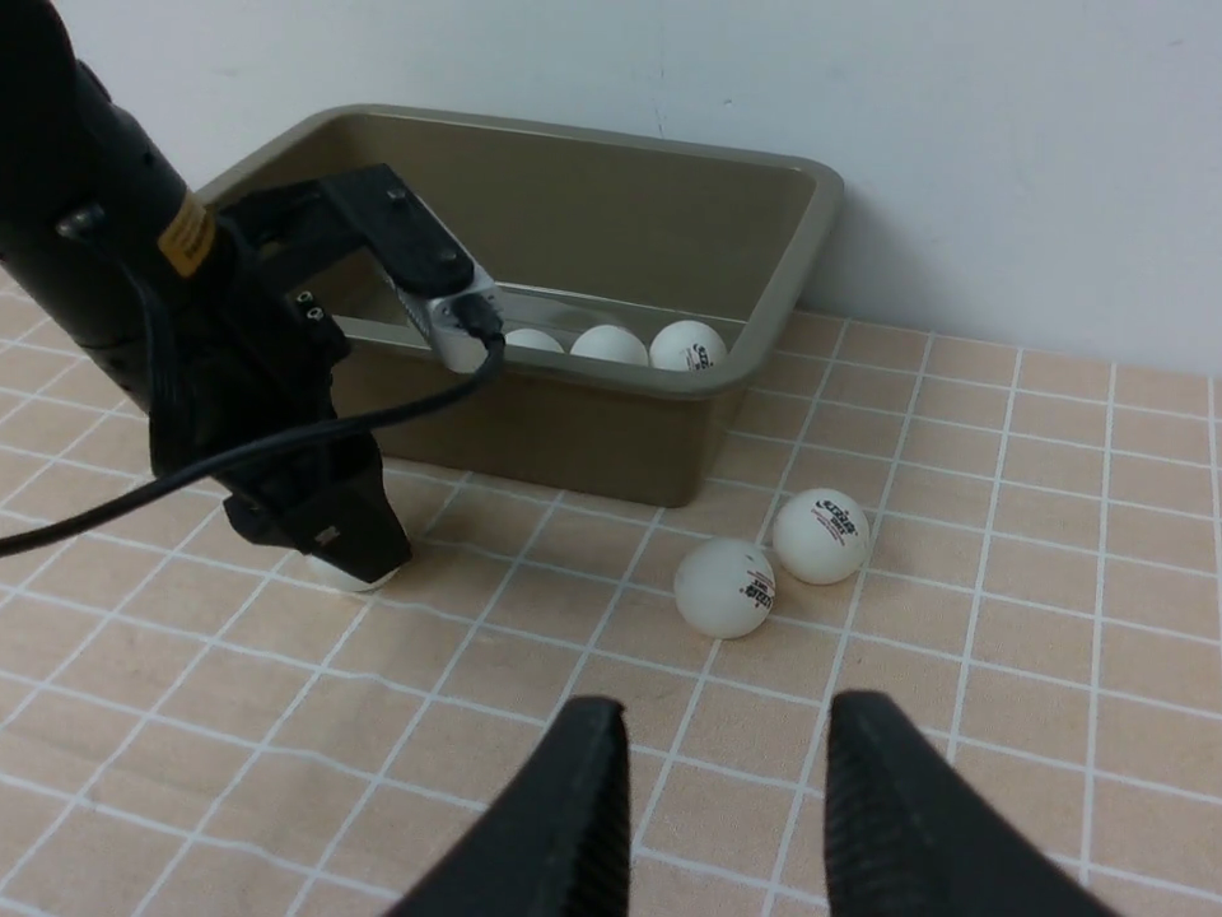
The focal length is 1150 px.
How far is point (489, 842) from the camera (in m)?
0.086
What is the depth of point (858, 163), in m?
0.613
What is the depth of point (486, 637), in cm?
46.5
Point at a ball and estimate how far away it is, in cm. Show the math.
Position in the image: (722, 577)
Edges: (674, 589), (775, 589)
Size in the image = 775 - 674 = 101 px
Real size ≈ 4.0 cm
Distance = focal length · real size / size in the image = 1150 · 4.0 / 101 = 45.5 cm
